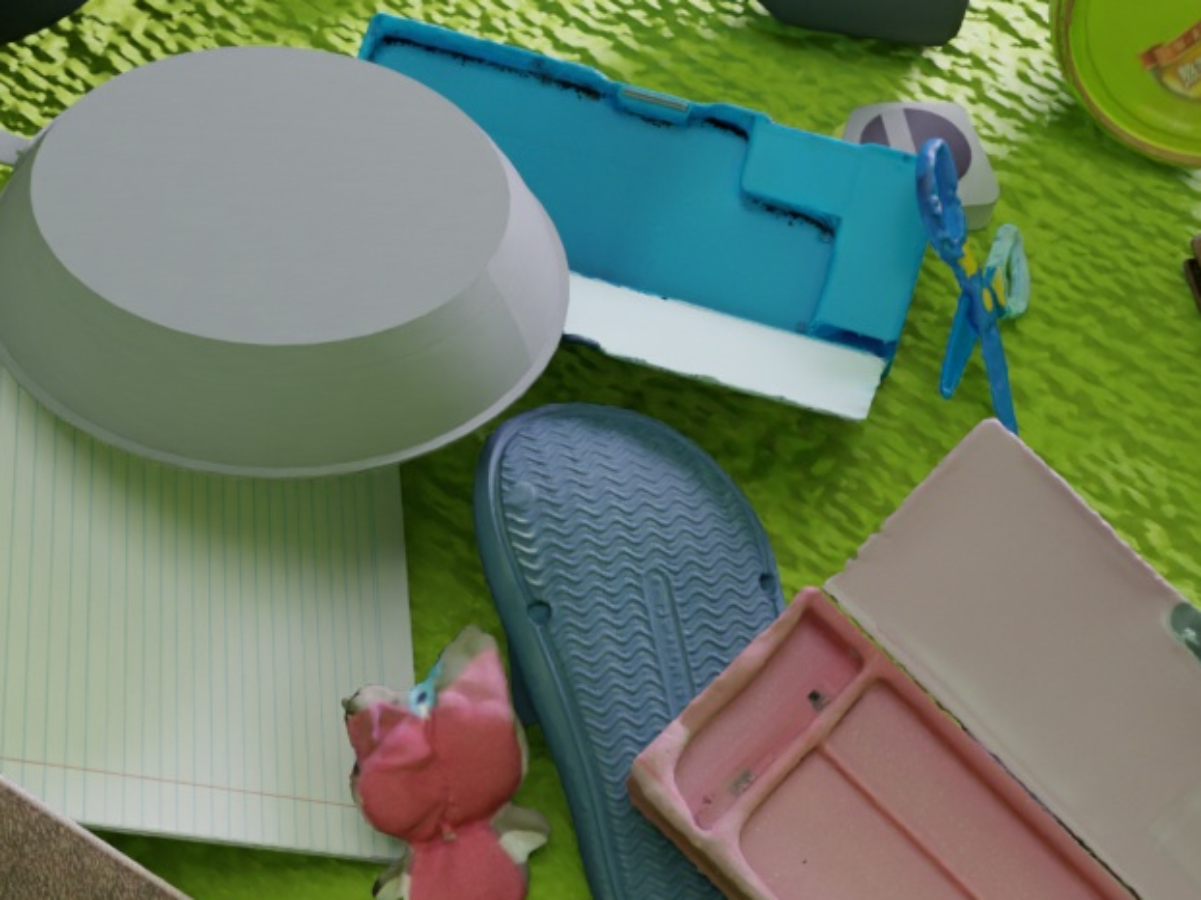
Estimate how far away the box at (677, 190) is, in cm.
69.6
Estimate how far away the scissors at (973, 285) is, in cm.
70.1
